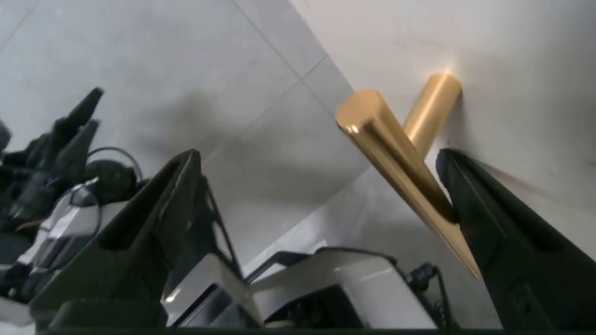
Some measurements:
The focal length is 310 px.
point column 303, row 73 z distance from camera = 65 centimetres
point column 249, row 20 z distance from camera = 58 centimetres
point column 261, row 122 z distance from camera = 72 centimetres
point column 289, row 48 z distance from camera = 62 centimetres
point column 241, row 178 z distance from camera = 82 centimetres
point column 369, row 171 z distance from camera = 90 centimetres
